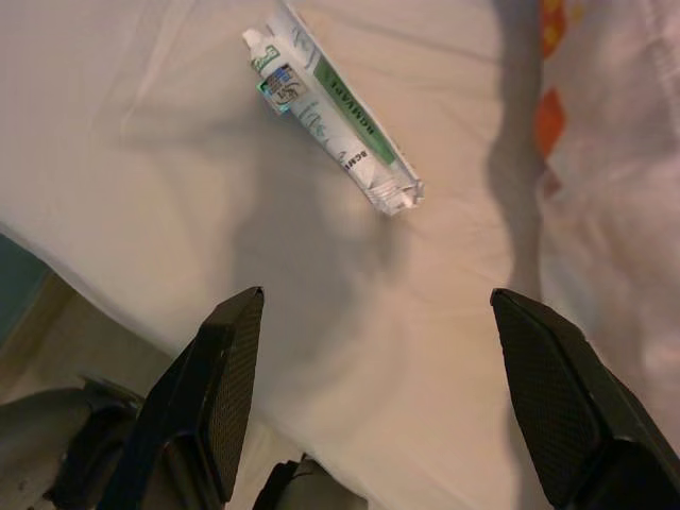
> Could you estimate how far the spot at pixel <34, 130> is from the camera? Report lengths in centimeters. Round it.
24cm
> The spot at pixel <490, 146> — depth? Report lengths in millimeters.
210mm
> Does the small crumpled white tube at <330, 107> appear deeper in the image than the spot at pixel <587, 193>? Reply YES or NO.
YES
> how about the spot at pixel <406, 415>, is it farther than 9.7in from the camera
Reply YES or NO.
NO
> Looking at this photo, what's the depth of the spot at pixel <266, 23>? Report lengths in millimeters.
241mm
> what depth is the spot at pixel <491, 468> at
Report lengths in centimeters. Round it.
18cm
